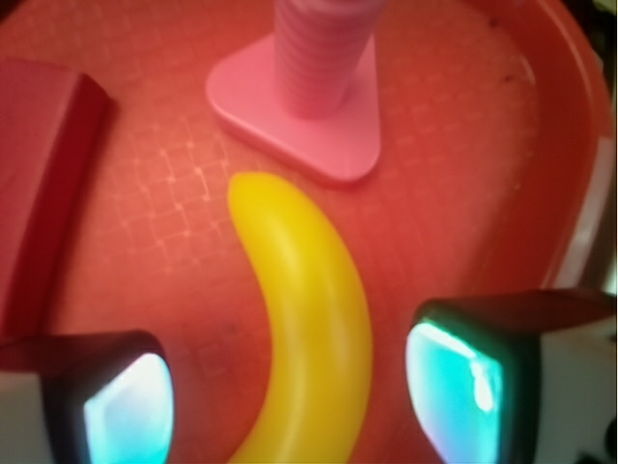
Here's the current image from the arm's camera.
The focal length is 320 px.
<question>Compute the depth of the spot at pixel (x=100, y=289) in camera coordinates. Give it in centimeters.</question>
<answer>9.0 cm</answer>
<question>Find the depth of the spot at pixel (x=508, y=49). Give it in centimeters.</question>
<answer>9.9 cm</answer>
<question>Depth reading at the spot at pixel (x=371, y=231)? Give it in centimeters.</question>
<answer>9.4 cm</answer>
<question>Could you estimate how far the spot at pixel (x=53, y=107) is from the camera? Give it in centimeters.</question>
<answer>7.7 cm</answer>
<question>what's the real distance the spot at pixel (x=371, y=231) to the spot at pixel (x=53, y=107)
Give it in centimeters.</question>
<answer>9.2 cm</answer>
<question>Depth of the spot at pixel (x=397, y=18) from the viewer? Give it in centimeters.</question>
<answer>9.8 cm</answer>
